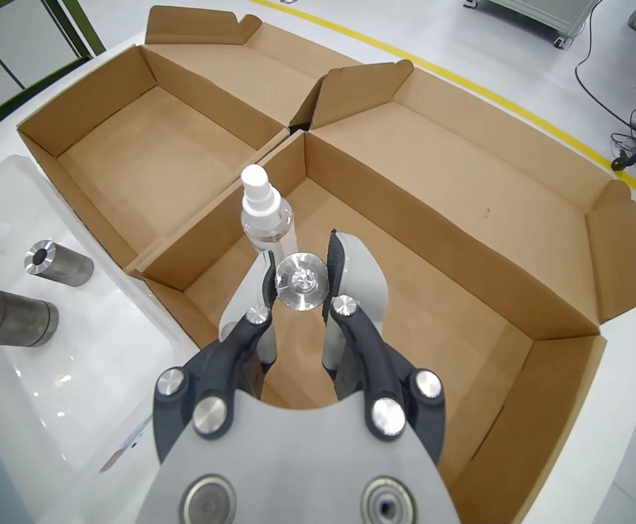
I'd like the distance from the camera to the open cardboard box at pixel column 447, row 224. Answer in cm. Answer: The depth is 20.7 centimetres.
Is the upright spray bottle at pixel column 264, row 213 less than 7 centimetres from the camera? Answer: no
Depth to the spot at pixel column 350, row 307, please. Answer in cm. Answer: About 8.8 centimetres from the camera.
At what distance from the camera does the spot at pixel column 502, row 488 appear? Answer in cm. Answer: It's 14.6 centimetres away.
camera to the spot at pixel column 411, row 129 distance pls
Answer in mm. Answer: Roughly 305 millimetres from the viewpoint.
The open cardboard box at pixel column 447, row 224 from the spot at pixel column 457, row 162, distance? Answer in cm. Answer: approx 11.8 centimetres
